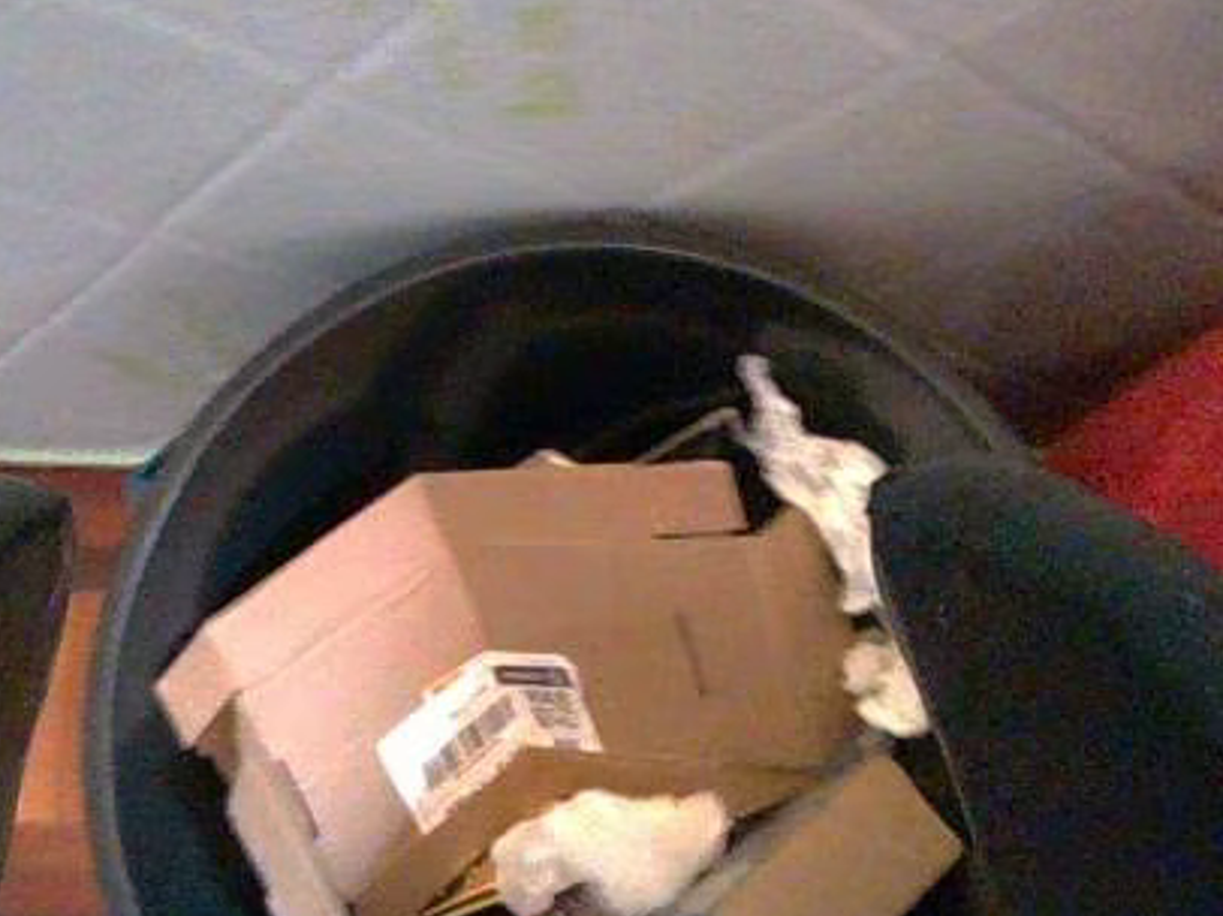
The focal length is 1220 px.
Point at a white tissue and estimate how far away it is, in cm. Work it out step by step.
Position in the image: (628, 848)
Endpoints: (492, 852), (718, 858)
Size in pixels = sqrt((718 - 492)**2 + (858 - 852)**2) = 226 px
Real size ~ 8.7 cm
Depth = focal length * real size / size in pixels = 1220 * 8.7 / 226 = 47.0 cm
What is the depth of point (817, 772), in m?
0.445
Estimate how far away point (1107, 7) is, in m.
0.259
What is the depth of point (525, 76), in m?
0.289
